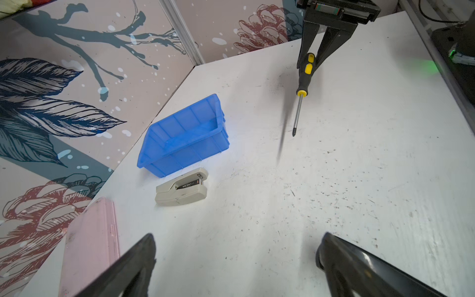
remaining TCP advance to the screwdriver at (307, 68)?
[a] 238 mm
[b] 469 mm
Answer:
a
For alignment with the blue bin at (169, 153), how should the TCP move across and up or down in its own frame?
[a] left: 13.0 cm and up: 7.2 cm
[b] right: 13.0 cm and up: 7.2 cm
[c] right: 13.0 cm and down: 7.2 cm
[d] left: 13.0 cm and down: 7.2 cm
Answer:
d
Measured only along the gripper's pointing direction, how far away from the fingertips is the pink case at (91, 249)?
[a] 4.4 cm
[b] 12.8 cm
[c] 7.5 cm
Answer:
b
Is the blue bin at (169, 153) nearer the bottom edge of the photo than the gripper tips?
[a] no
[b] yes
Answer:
a
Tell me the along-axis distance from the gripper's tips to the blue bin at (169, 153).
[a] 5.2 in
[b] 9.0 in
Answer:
b
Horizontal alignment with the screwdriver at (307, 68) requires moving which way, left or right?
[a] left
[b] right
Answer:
b
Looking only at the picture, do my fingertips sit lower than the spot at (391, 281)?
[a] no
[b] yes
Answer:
a
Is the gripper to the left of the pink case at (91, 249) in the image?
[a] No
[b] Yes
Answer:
a
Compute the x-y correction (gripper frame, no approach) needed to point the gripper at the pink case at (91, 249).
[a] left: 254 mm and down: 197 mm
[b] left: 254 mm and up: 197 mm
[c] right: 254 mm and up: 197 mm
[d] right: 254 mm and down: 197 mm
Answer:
a
